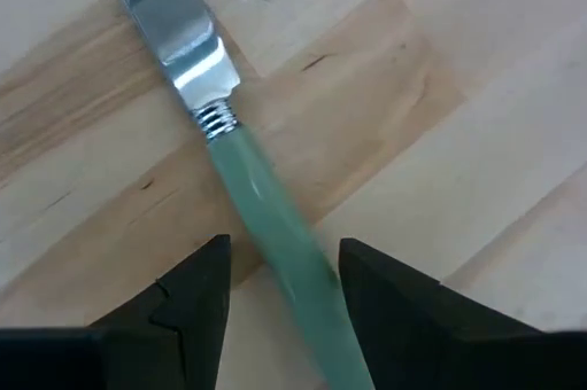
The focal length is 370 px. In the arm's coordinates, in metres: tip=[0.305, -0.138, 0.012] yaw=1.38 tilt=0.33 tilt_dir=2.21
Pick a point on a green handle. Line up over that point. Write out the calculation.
Green handle: pixel (276, 224)
Where the gripper would land: (286, 252)
Gap right in the image ≈ -0.005 m
Gap up in the image ≈ 0.009 m
Image right, in the arm's axes = (cos(yaw), sin(yaw)) = (cos(1.38), sin(1.38)) = (0.190, 0.982)
Image up, in the arm's axes = (-sin(yaw), cos(yaw)) = (-0.982, 0.190)
Move = gap right × image right + gap up × image up = -0.005 × (0.190, 0.982) + 0.009 × (-0.982, 0.190) = (-0.010, -0.003) m
New position = tip + move = (0.305, -0.138) + (-0.010, -0.003) = (0.295, -0.141) m
Length of the move = √((-0.010)² + (-0.003)²) = 0.010 m
Lined up before the move (within 0.02 m)? 0.010 < 0.02, so yes
